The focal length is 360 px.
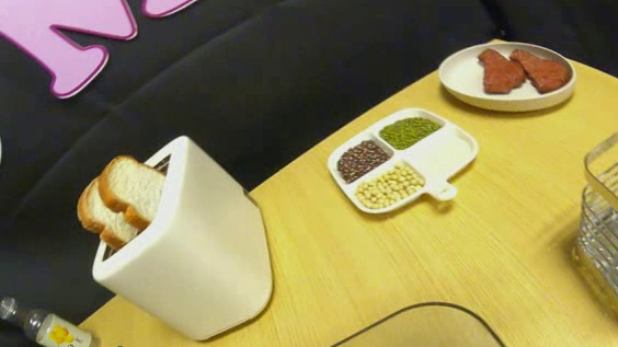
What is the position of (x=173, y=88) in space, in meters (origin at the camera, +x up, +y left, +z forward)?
(0.174, 0.212, 0.545)

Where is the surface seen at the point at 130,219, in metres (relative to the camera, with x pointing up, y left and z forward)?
(-0.042, 0.161, 0.287)

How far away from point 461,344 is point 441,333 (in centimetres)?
2.2

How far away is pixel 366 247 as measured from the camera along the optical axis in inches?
13.89

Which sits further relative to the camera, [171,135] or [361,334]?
[171,135]

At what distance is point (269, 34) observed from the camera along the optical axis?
57.9 centimetres

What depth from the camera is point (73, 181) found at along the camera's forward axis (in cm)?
51.5

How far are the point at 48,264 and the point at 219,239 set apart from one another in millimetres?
490

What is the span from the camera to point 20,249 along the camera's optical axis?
19.39 inches

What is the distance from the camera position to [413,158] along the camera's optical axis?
0.404 meters

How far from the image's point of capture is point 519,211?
0.287 metres

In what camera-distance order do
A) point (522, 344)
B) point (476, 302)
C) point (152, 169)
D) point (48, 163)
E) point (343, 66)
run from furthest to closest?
point (343, 66) > point (48, 163) > point (152, 169) > point (476, 302) > point (522, 344)

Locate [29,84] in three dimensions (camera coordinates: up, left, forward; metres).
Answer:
(0.213, 0.432, 0.432)

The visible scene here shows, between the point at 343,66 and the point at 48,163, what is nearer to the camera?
the point at 48,163

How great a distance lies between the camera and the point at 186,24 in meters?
0.519

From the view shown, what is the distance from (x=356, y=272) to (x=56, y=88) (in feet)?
1.796

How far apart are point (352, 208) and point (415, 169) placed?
3.70 inches

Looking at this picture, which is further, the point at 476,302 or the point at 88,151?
the point at 88,151

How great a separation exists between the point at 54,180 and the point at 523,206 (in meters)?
0.675

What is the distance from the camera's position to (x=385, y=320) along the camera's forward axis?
272 millimetres

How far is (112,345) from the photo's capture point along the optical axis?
1.441 ft

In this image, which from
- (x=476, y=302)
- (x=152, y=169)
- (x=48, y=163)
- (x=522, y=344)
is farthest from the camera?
(x=48, y=163)

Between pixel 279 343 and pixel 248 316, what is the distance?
52mm
